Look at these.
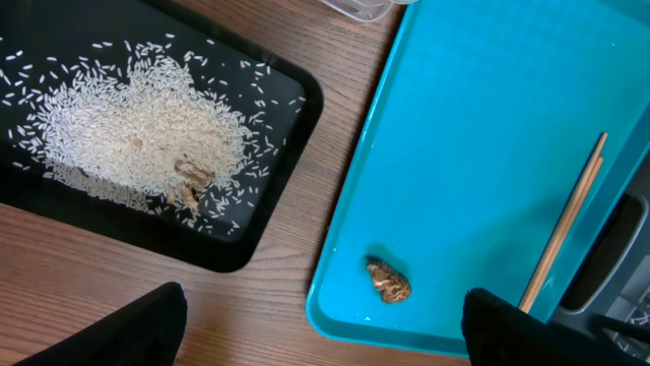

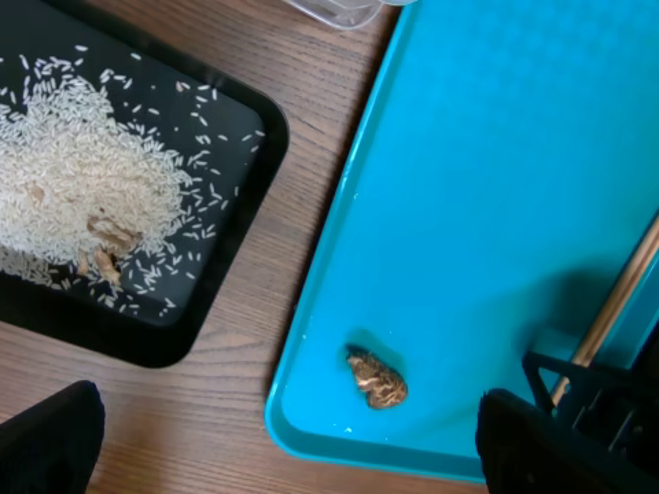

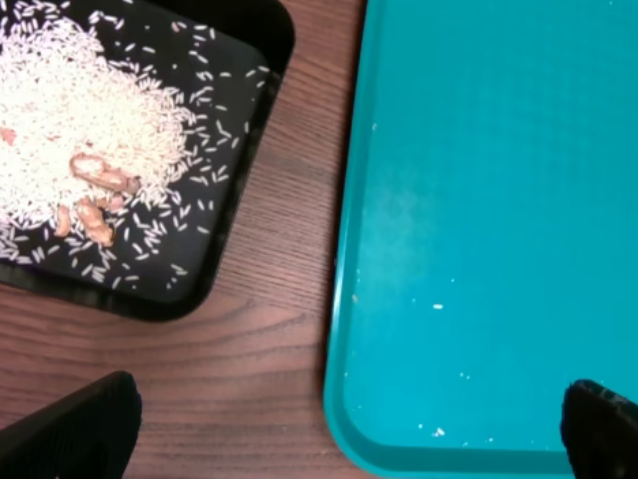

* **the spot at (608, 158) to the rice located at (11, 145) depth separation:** 91 mm.
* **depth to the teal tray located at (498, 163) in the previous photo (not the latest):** 331 mm.
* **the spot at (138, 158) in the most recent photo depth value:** 252 mm.
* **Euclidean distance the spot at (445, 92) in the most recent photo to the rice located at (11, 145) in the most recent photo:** 263 mm.
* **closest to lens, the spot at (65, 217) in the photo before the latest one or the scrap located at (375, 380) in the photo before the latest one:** The spot at (65, 217) in the photo before the latest one.
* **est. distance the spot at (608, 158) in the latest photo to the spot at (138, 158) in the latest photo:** 337 mm.
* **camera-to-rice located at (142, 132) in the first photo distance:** 272 mm.
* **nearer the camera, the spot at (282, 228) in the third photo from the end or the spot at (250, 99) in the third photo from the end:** The spot at (250, 99) in the third photo from the end.
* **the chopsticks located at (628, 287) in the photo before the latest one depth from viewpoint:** 390 mm.
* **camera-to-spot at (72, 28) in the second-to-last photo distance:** 239 mm.
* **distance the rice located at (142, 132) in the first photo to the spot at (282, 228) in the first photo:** 149 mm.
